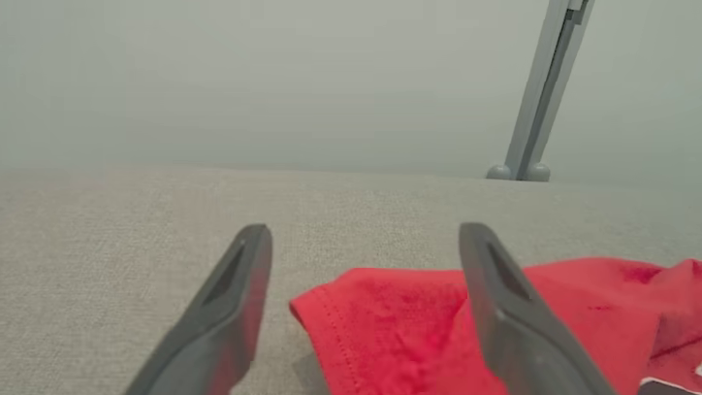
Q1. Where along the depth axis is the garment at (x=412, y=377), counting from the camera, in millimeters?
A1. 215

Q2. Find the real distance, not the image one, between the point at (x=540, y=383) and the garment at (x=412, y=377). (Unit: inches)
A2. 6.1

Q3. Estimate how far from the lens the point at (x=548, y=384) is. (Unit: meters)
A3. 0.068

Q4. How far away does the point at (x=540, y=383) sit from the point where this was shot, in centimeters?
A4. 6.9

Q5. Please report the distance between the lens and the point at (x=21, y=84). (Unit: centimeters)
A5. 68.7

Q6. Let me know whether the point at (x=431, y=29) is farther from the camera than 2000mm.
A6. no

